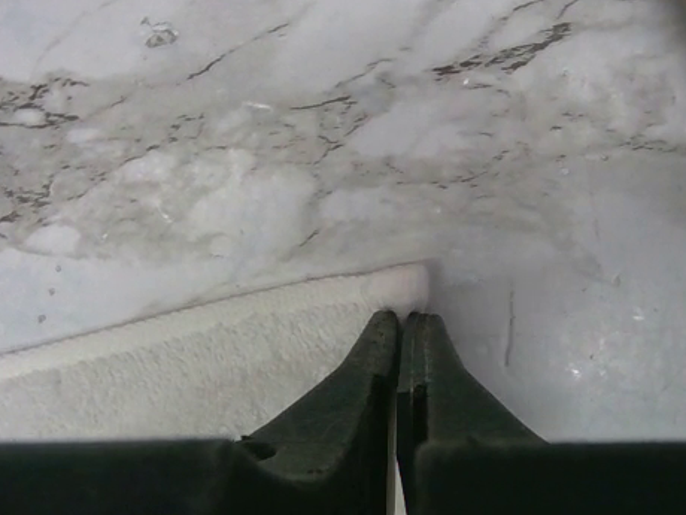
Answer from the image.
camera-to-point <23, 353> distance: 7 inches.
viewer distance to point <237, 54>: 6 inches.
point <394, 361> distance from viewpoint: 4 inches.
lens-to-point <449, 353> distance: 4 inches.
greater camera distance (point <524, 14>, point <55, 96>): Point <55, 96>.
camera depth of point <137, 67>: 6 inches.
